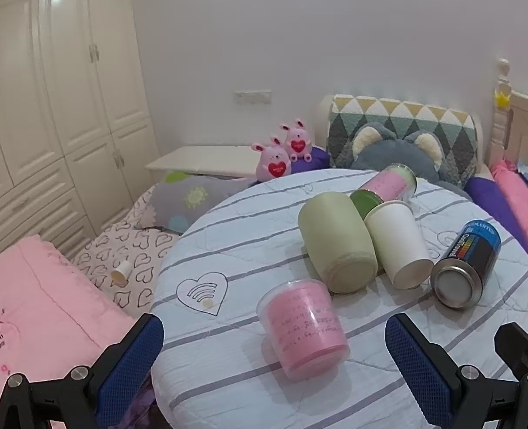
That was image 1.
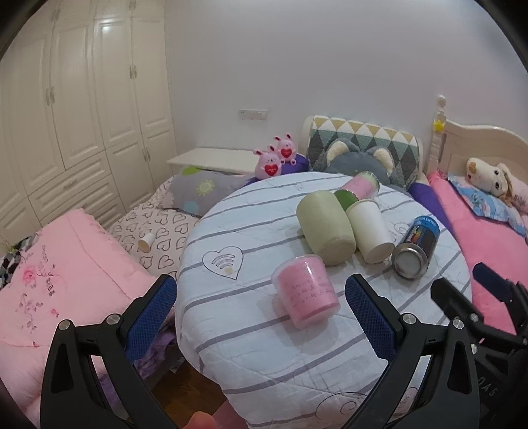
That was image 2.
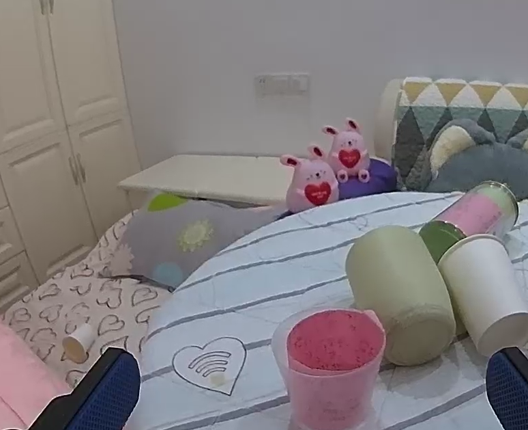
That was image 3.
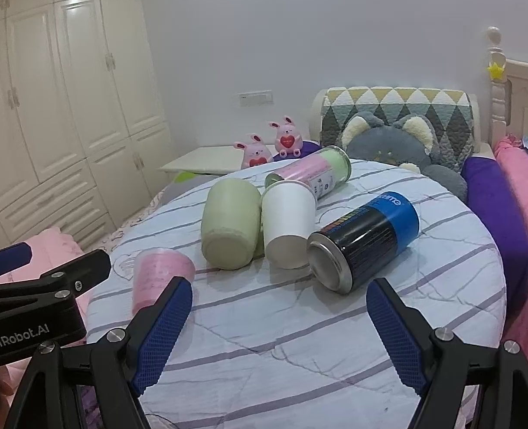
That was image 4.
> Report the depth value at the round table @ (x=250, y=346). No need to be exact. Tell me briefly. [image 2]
194 mm from the camera.
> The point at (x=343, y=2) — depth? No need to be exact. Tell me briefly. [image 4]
Approximately 916 mm.
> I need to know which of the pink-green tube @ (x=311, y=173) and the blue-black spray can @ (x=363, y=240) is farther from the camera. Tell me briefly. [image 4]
The pink-green tube.
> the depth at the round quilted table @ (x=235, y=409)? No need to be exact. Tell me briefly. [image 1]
The round quilted table @ (x=235, y=409) sits about 177 mm away.
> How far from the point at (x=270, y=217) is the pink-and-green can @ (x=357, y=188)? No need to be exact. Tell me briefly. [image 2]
Approximately 182 mm.
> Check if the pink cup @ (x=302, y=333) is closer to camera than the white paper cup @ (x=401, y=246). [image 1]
Yep
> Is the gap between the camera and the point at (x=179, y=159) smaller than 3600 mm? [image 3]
Yep
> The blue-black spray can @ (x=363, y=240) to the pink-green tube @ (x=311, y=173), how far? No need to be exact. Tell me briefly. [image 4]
approx 178 mm
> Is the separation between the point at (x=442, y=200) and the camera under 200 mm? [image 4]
Nope
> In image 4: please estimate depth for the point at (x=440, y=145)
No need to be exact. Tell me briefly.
Close to 830 mm.
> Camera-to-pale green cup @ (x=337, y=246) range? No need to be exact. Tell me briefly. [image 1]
About 265 mm from the camera.
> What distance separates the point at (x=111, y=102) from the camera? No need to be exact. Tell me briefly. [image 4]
Its depth is about 1635 mm.
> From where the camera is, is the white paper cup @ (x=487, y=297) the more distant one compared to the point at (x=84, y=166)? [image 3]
Nope
